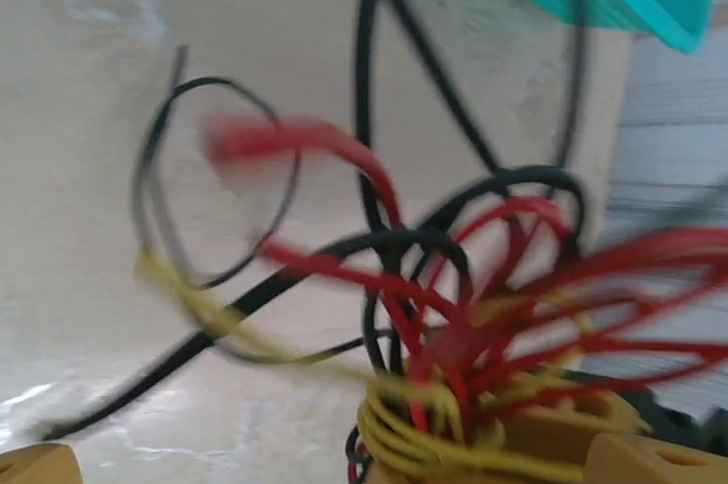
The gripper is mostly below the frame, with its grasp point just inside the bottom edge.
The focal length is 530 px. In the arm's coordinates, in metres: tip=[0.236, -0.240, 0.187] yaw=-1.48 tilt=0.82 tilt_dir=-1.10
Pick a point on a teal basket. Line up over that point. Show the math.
Teal basket: pixel (639, 2)
Where the gripper would land: (28, 296)
Offset right in the picture: about 0.327 m
Offset up in the picture: about 0.158 m
Picture right, in the arm's axes = (cos(yaw), sin(yaw)) = (cos(-1.48), sin(-1.48)) = (0.091, -0.996)
Picture up, in the arm's axes = (-sin(yaw), cos(yaw)) = (0.996, 0.091)
Move = offset right * picture right + offset up * picture up = 0.327 * (0.091, -0.996) + 0.158 * (0.996, 0.091) = (0.187, -0.311) m
Goal = tip + move = (0.236, -0.240) + (0.187, -0.311) = (0.423, -0.551) m
Distance to move = sqrt(0.187^2 + (-0.311)^2) = 0.363 m
Lined up already (within 0.02 m)? 0.363 >= 0.02, so no
